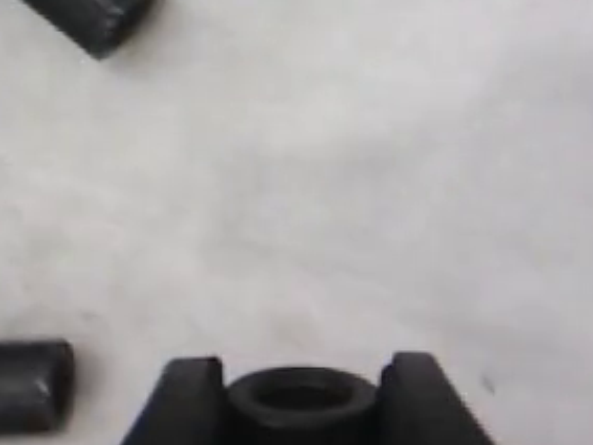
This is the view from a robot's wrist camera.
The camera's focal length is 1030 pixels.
### When you look at this picture and think about how far things are from the camera, which would you say is nearer, the spot at (160,139) or the spot at (158,437)?
the spot at (158,437)

### How far back from the lens is the spot at (51,362)? Roughly is fine.
18 centimetres

### How far is it from the spot at (51,362) over to the spot at (472,263)? Roughly is fine.
8 centimetres

### Depth estimate for the spot at (170,301), please. Roughly is fine.
19 centimetres

